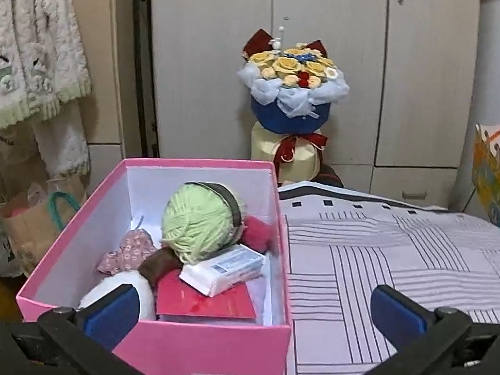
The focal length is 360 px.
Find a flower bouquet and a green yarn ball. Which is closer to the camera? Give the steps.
Flower bouquet: pixel (294, 84), depth ≈ 78.4 cm
Green yarn ball: pixel (197, 222), depth ≈ 34.4 cm
Compare the depths: 34.4 < 78.4
Closer: green yarn ball
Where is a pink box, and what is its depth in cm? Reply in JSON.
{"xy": [175, 353], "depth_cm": 23.2}
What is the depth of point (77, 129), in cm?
116.7
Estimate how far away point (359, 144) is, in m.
1.128
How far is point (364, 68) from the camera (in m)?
1.013
